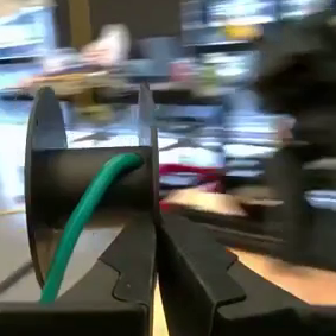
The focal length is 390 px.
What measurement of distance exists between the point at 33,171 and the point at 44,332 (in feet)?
0.29

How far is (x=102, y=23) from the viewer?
11.937ft

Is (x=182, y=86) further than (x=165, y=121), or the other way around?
(x=165, y=121)

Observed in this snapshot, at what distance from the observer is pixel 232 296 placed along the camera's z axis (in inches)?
2.45

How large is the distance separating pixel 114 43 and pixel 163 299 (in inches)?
149.50

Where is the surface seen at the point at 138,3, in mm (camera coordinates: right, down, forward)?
(-275, -1488, 3440)

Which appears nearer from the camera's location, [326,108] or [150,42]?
[326,108]

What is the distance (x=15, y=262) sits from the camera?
6.779 ft

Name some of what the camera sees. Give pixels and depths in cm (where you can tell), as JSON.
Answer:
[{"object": "dark spool", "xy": [62, 183], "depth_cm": 12.1}, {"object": "green cord", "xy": [73, 228]}]

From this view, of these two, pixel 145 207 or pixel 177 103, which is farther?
pixel 177 103

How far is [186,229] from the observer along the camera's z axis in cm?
9.2

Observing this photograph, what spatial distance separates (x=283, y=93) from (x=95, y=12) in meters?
3.75

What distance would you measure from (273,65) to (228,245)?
43.8 cm

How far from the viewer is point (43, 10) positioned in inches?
151.74

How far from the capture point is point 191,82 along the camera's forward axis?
202.2 centimetres

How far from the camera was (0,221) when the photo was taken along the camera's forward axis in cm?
253.0

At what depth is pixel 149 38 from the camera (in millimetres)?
3512

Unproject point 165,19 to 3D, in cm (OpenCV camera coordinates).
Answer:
(-3.1, -131.1, 340.7)
